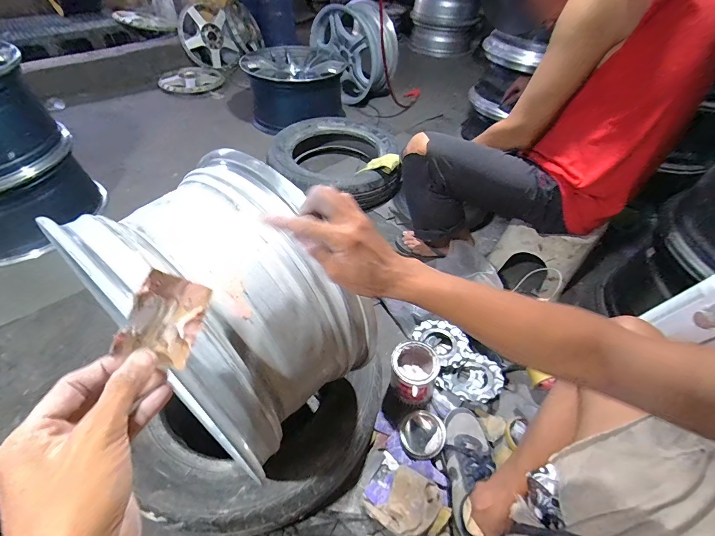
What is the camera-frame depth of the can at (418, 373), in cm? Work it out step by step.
Opposite edges: (414, 341), (414, 406)
Real span parallel to the image plane ≈ 15.4 cm
Span in pixels = 406 − 341 = 65 px
Focal length ≈ 330 px
Distance = focal length × real span / span in pixels = 330 × 15.4 / 65 = 78.2 cm
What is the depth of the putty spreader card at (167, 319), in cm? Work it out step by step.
Opposite edges: (159, 270), (121, 356)
Real span parallel to the image plane ≈ 7.4 cm
Span in pixels = √((159 − 121)² + (356 − 270)²) = 94 px
Distance = focal length × real span / span in pixels = 330 × 7.4 / 94 = 26.0 cm
